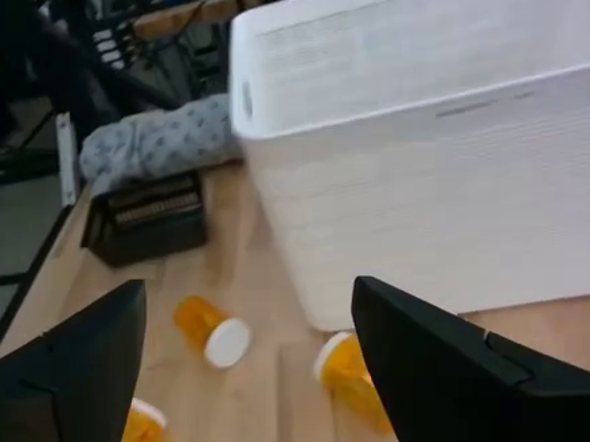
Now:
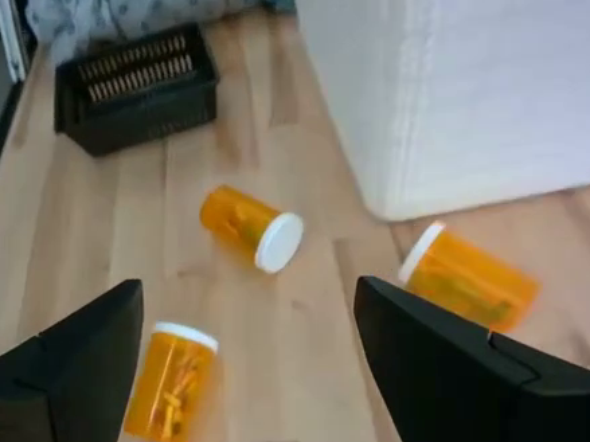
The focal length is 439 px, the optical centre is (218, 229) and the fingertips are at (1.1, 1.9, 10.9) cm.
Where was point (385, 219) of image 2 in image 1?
[318, 329]
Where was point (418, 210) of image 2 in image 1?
[342, 324]
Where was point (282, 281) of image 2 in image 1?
[230, 376]
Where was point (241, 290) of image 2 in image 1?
[197, 382]
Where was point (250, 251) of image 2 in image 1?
[202, 348]
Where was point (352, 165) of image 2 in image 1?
[294, 285]
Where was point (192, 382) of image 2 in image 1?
out of view
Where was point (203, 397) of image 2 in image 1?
out of view
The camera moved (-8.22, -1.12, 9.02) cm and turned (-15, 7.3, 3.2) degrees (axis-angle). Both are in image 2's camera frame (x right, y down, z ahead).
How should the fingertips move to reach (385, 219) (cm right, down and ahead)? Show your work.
Match in image 1: (318, 329)
Lens distortion: small
Corrected for the turn = (318, 329) rotated by (15, -7.3, -3.2) degrees = (261, 208)
Disparity in x = 261 − 385 = -124 px
Pixels from centre = 261 − 218 = 43 px
Depth = (focal length × move right − pixels from centre × move ahead) ÷ disparity = (439 × (-8.22) − 43 × 9.02) ÷ (-124) = (-3608.58 − 387.86) ÷ (-124) = -3996.44 ÷ (-124) = 32.2 cm
Right of the camera = (x − centre x) × depth ÷ focal length = (385 − 218) × 32.2 ÷ 439 = 12.2 cm
Down from the camera = (y − centre y) × depth ÷ focal length = (219 − 229) × 32.2 ÷ 439 = -0.7 cm
Offset = (right, down, depth) − fingertips = (12.2, -0.7, 32.2) − (1.1, 1.9, 10.9) = (11.1, -2.6, 21.3) cm
Is that point where the fingertips would close? no
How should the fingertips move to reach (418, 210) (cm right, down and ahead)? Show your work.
Match in image 1: (342, 324)
Lens distortion: small
Corrected for the turn = (342, 324) rotated by (15, -7.3, -3.2) degrees = (283, 201)
Disparity in x = 283 − 418 = -135 px
Pixels from centre = 283 − 218 = 65 px
Depth = (focal length × move right − pixels from centre × move ahead) ÷ disparity = (439 × (-8.22) − 65 × 9.02) ÷ (-135) = (-3608.58 − 586.3) ÷ (-135) = -4194.88 ÷ (-135) = 31.1 cm
Right of the camera = (x − centre x) × depth ÷ focal length = (418 − 218) × 31.1 ÷ 439 = 14.2 cm
Down from the camera = (y − centre y) × depth ÷ focal length = (210 − 229) × 31.1 ÷ 439 = -1.3 cm
Offset = (right, down, depth) − fingertips = (14.2, -1.3, 31.1) − (1.1, 1.9, 10.9) = (13.1, -3.2, 20.2) cm
Is that point where the fingertips would close? no
